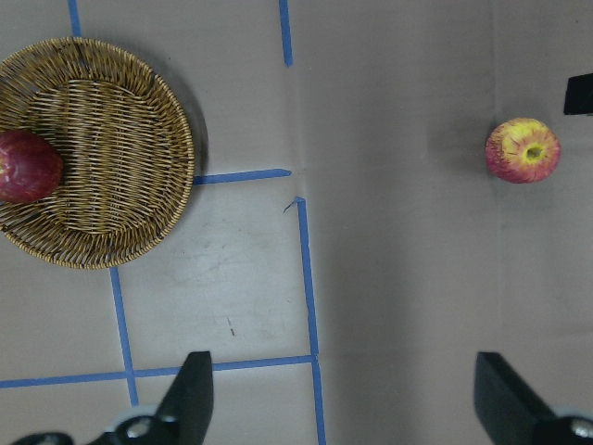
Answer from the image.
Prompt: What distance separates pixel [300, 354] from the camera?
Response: 55.2 cm.

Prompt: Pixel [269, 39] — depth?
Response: 48.6 cm.

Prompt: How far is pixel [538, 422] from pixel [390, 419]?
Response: 51.5 cm.

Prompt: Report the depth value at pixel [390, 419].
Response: 56.9 cm.

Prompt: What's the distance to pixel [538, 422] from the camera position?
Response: 10.3 cm.

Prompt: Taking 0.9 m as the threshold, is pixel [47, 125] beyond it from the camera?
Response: No.

